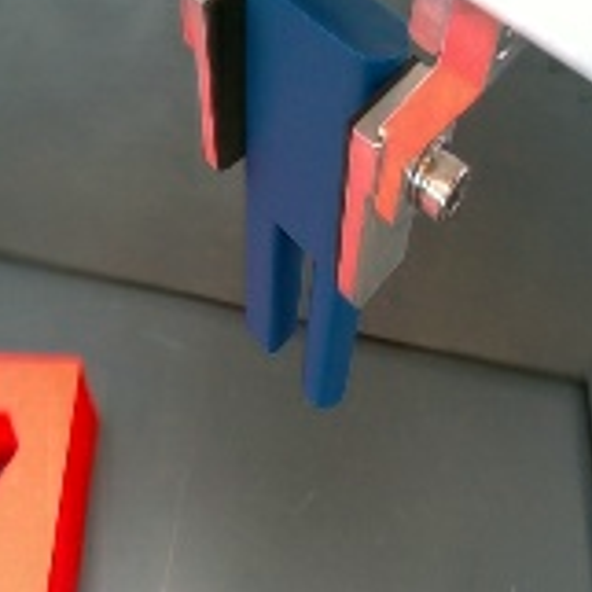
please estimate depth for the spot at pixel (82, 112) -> Approximately 14.6 inches
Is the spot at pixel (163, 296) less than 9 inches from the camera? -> No
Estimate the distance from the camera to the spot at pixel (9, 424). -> Approximately 11.6 inches
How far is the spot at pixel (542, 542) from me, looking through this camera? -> Approximately 13.4 inches
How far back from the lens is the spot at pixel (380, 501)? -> Approximately 13.5 inches
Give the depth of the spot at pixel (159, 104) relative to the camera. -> Approximately 14.5 inches
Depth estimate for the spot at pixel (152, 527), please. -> Approximately 12.7 inches
